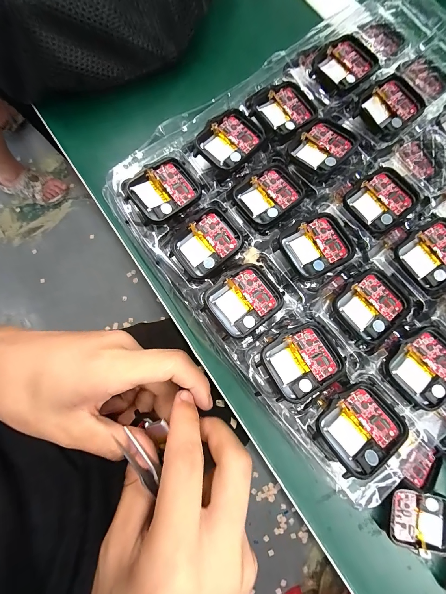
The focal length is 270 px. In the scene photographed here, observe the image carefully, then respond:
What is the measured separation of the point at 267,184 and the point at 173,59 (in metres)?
0.18

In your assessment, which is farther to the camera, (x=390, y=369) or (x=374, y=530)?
(x=374, y=530)

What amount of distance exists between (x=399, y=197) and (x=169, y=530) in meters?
0.23

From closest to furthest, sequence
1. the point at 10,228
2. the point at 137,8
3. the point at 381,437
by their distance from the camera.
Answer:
1. the point at 381,437
2. the point at 137,8
3. the point at 10,228

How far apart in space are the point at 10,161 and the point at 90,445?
1127 millimetres

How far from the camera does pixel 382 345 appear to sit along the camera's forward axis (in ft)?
0.51

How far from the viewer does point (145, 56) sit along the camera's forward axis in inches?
9.80

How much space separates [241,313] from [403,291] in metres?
0.11

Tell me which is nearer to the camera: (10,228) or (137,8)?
(137,8)

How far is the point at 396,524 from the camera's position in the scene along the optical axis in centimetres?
17.4

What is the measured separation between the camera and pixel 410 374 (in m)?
0.15

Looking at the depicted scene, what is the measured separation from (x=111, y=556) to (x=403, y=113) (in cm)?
33.0

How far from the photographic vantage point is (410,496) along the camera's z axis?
0.18 meters

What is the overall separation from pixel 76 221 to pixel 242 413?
3.466ft

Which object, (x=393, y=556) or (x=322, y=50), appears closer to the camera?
(x=393, y=556)

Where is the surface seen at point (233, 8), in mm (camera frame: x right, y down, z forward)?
(13, -300, 287)

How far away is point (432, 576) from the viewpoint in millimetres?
171

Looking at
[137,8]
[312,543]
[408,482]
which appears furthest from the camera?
[312,543]

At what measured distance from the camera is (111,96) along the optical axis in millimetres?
277

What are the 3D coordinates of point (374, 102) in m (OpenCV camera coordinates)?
(0.111, -0.141, 0.193)

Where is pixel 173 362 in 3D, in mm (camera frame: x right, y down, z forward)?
(-30, 42, 167)

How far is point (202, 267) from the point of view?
7.00 inches

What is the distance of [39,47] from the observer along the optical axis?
228 millimetres
